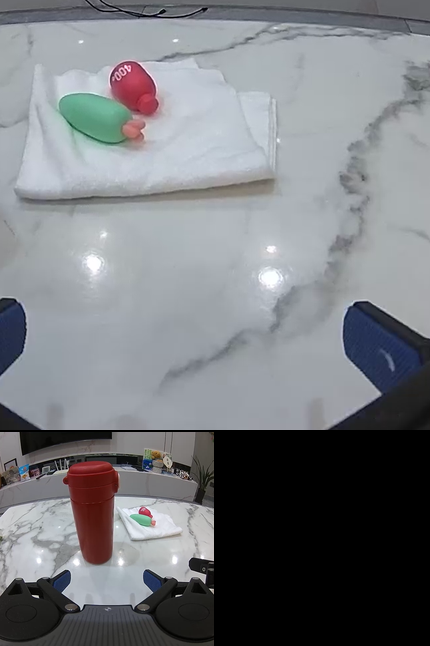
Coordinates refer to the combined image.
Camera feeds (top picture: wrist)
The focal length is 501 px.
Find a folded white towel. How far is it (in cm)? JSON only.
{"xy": [156, 143], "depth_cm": 30.5}
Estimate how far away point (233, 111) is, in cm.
33.3
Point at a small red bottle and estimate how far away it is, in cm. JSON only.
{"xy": [134, 86], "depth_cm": 32.6}
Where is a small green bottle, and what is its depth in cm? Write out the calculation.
Location: (96, 118)
Edge pixels: (94, 138), (108, 98)
Size in the image = sqrt((108 - 94)**2 + (138 - 98)**2) = 42 px
Actual size ~ 2.6 cm
Depth = focal length * actual size / size in the image = 501 * 2.6 / 42 = 31.0 cm
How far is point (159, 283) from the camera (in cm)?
24.4
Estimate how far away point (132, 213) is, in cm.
27.9
